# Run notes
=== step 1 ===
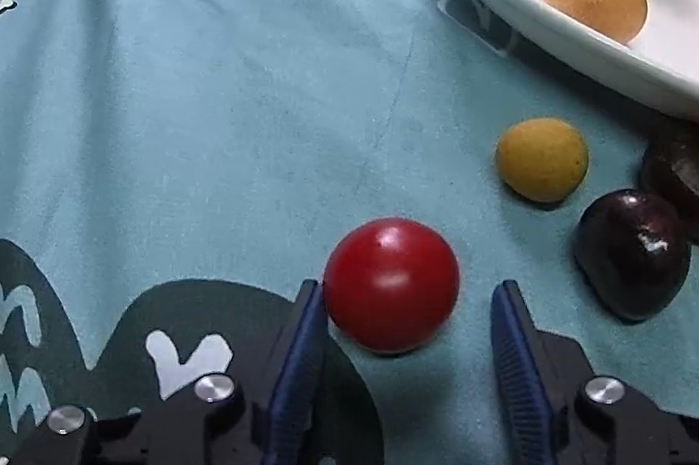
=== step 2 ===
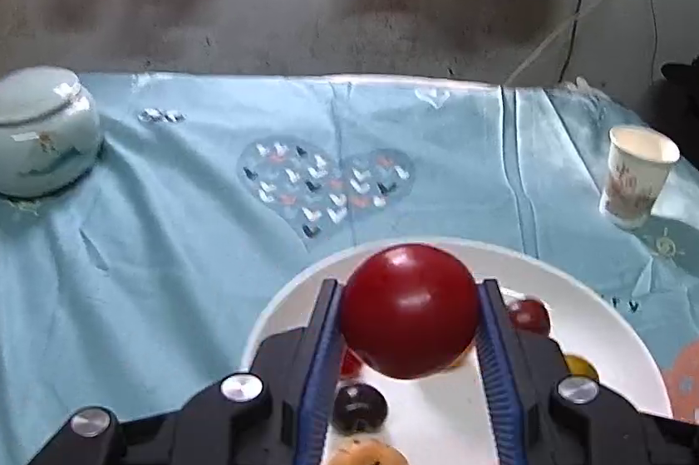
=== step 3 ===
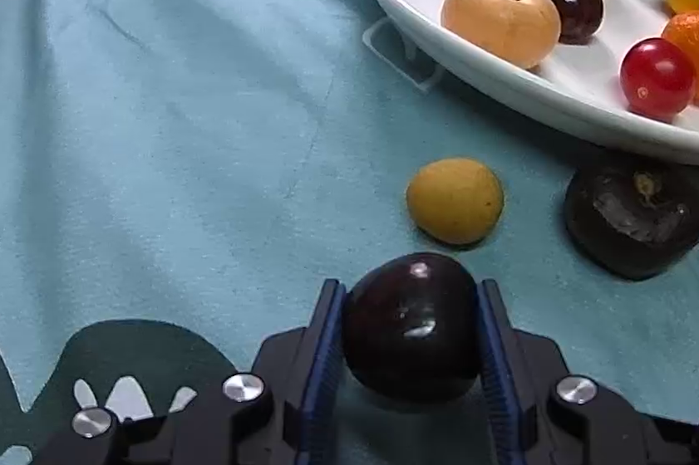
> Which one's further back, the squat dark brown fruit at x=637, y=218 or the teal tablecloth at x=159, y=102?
The teal tablecloth
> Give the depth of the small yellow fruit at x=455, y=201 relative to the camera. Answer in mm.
142 millimeters
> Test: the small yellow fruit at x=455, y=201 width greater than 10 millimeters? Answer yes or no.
Yes
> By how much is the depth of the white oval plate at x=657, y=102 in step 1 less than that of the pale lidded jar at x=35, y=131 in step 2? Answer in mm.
194 millimeters
